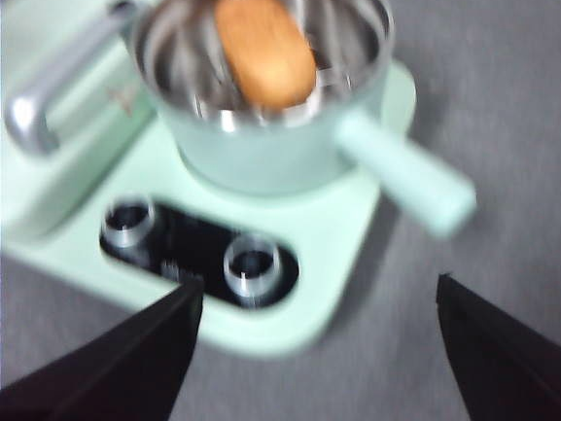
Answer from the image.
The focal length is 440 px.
Query: What direction, left or right, puts the gripper in line with the orange-brown wrinkled potato?
Result: Going by the photo, left.
Query: After going 10 in forward, am I still short of the orange-brown wrinkled potato?
Result: Nope
